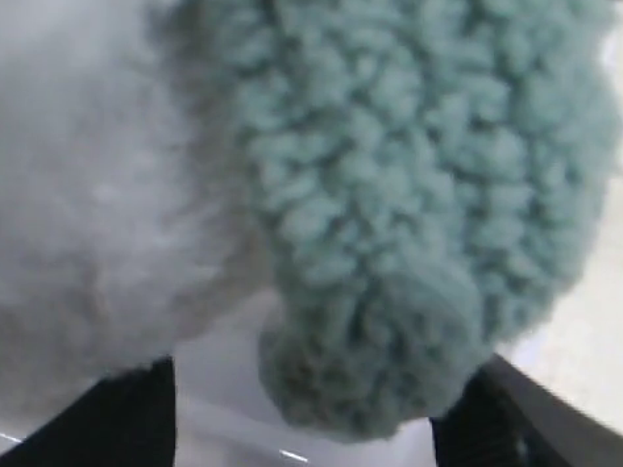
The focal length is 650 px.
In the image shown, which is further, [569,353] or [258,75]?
[569,353]

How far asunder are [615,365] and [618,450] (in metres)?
0.11

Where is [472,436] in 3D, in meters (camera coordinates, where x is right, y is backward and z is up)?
(0.024, -0.098, -0.030)

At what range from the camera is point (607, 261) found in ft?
0.60

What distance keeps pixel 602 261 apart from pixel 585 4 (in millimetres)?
138

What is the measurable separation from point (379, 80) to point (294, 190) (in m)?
0.01

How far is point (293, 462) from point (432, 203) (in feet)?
0.39

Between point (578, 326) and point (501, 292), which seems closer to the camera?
point (501, 292)

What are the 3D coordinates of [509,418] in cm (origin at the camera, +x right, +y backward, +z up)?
(2.5, -8.6, -2.4)

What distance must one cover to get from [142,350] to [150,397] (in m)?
0.01

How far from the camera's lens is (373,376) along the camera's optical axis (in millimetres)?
70

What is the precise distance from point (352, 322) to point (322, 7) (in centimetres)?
3.0

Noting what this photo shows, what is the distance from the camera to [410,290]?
6.3 cm

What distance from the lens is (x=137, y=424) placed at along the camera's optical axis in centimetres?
9.3

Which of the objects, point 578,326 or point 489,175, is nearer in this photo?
point 489,175

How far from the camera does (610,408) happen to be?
17.4cm

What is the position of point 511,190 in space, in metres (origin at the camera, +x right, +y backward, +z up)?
(0.018, -0.060, 0.004)

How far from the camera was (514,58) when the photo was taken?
0.186ft

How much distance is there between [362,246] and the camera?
6.0cm

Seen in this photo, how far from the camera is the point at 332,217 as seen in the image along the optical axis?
5.9cm

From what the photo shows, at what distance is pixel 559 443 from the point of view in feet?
0.26
